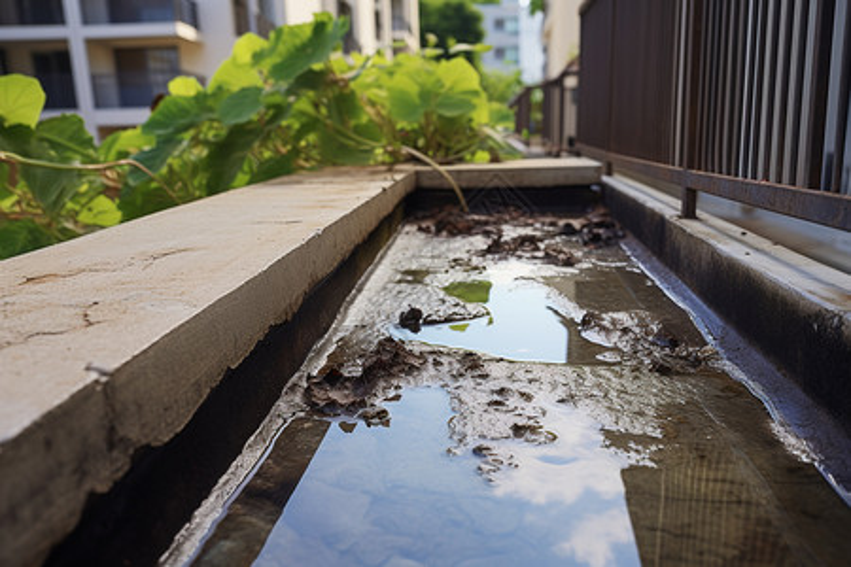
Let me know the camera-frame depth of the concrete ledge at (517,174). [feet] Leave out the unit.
11.5
